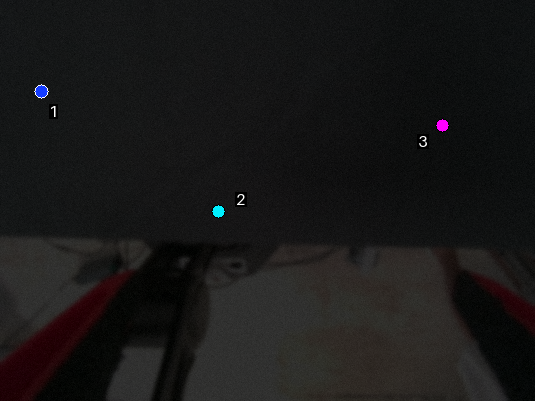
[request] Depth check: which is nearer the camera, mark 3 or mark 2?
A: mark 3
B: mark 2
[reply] A
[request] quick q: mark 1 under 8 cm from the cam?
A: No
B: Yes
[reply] A
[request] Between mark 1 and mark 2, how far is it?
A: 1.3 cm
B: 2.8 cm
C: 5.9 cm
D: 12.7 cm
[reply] D
